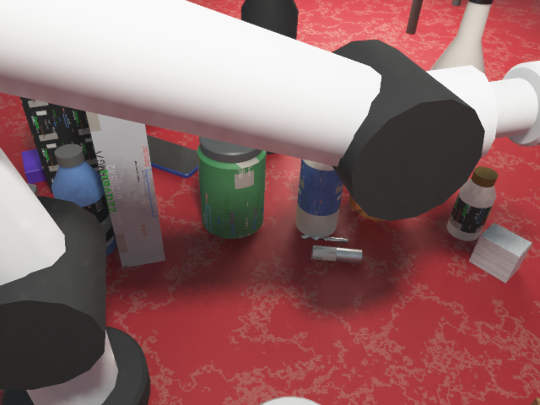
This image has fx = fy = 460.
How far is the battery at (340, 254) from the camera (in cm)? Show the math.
Physical size ≈ 6.5 cm
Endpoints: (312, 252), (362, 256)
Size in the image = √((362 - 312)² + (256 - 252)²) = 50 px
Depth = focal length · physical size / size in the image = 460 · 6.5 / 50 = 59.8 cm
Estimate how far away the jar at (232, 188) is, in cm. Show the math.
Physical size ≈ 8.4 cm
Endpoints: (200, 187), (264, 189)
Size in the image = √((264 - 200)² + (189 - 187)²) = 64 px
Depth = focal length · physical size / size in the image = 460 · 8.4 / 64 = 60.4 cm
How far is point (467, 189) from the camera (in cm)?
62.4
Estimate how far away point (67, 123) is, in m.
0.650
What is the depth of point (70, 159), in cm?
52.2
